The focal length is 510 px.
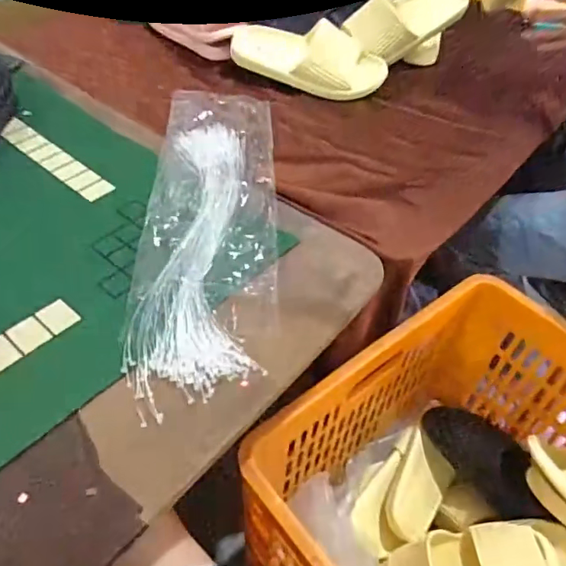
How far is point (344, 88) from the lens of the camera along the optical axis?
33.11 inches

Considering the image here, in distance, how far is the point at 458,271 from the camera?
890mm

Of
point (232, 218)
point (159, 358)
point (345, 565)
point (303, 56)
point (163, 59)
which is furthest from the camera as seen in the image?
point (163, 59)

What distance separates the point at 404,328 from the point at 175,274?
1.063ft

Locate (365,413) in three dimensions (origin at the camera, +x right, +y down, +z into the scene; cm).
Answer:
(12.8, 20.1, 78.2)

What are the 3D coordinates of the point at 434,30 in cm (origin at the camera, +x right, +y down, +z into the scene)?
(28.9, -48.2, 96.6)

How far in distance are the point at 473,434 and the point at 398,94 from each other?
0.656 metres

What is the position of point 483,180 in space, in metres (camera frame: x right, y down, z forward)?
(0.279, -0.143, 0.703)

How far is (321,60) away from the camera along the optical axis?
86.5 cm

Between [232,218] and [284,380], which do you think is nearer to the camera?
[284,380]

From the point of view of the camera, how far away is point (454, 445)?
86.3 cm

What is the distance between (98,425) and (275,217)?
12.18 inches

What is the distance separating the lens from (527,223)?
2.582ft

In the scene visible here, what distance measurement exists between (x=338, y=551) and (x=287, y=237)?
0.488m

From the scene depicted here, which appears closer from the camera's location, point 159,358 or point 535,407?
point 159,358

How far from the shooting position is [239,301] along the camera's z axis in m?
0.513

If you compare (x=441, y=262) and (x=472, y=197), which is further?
(x=441, y=262)

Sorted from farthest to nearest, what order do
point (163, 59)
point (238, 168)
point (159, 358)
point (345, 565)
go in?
point (163, 59) > point (345, 565) > point (238, 168) > point (159, 358)

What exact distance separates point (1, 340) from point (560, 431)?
30.60 inches

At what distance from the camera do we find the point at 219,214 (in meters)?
0.609

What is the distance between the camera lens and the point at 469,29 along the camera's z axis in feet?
3.434

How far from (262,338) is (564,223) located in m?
0.524

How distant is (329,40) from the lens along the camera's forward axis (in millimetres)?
872
